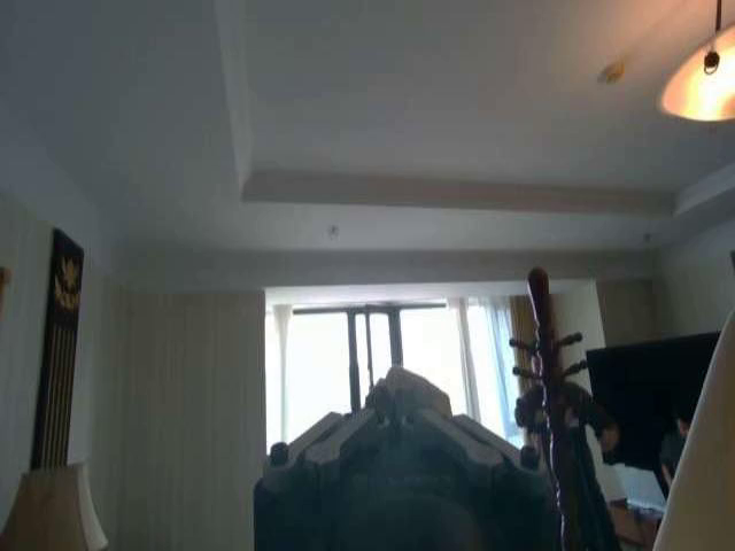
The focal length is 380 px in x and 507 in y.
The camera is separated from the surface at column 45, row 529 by 5.2 ft.
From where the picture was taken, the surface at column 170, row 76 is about 5.3 ft away.
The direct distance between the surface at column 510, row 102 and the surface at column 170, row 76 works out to 5.8 ft.
